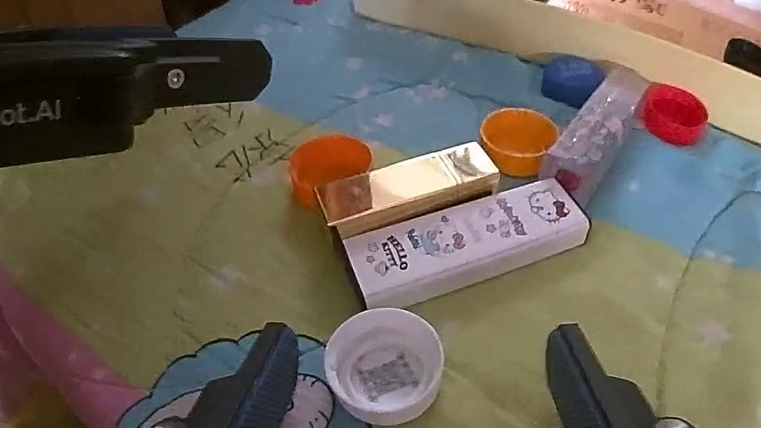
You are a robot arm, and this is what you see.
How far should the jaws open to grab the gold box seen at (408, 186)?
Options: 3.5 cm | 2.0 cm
2.0 cm

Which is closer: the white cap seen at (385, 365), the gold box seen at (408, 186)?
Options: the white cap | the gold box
the white cap

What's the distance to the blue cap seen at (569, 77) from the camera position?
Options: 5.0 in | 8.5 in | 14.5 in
8.5 in

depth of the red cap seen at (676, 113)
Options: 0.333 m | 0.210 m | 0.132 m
0.210 m

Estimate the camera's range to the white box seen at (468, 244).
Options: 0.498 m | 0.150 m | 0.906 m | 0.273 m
0.150 m

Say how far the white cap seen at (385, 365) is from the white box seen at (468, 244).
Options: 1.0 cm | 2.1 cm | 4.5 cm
4.5 cm

